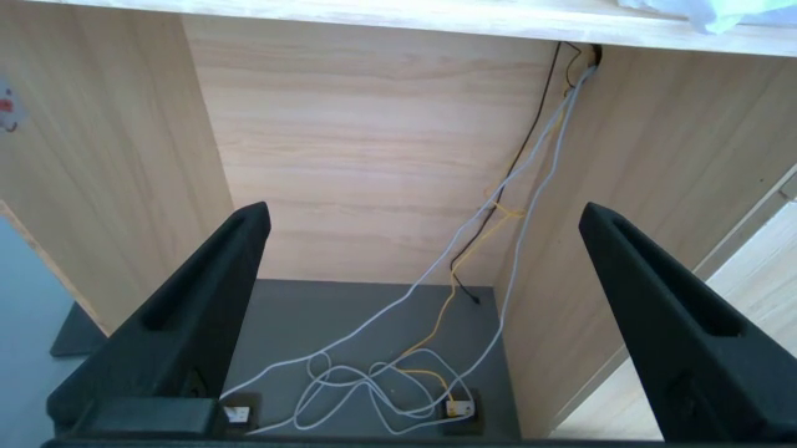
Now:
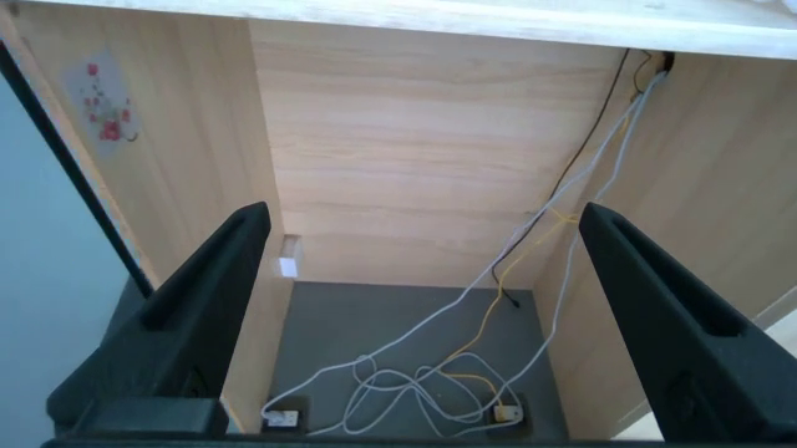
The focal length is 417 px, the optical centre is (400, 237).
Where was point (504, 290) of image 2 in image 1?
[463, 287]
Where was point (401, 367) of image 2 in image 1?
[355, 363]
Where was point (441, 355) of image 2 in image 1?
[396, 351]
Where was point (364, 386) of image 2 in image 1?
[317, 382]
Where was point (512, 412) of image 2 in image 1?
[464, 407]
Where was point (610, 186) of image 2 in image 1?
[550, 178]
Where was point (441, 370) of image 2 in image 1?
[395, 366]
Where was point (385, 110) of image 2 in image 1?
[326, 106]
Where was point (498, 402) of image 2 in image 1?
[449, 397]
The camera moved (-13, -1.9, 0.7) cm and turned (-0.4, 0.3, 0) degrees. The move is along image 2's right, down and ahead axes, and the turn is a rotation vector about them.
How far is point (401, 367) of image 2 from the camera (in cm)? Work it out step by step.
Same point in image 1: (355, 363)
Lens distortion: small
Corrected for the turn = (355, 363) rotated by (0.4, -0.3, 0) degrees = (353, 360)
Parallax in x = 353 − 401 = -48 px
Pixels from centre = 353 − 400 = -47 px
Depth = (focal length × move right − pixels from centre × move ahead) / parallax = (417 × (-13) − (-47) × 0.7) / (-48) = (-5421 − (-32.9)) / (-48) = -5388.1 / (-48) = 112.3 cm
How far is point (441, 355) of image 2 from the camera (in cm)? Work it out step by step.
Same point in image 1: (396, 351)
Lens distortion: small
Corrected for the turn = (396, 351) rotated by (0.4, -0.3, 0) degrees = (394, 348)
Parallax in x = 394 − 441 = -47 px
Pixels from centre = 394 − 400 = -6 px
Depth = (focal length × move right − pixels from centre × move ahead) / parallax = (417 × (-13) − (-6) × 0.7) / (-47) = (-5421 − (-4.2)) / (-47) = -5416.8 / (-47) = 115.3 cm
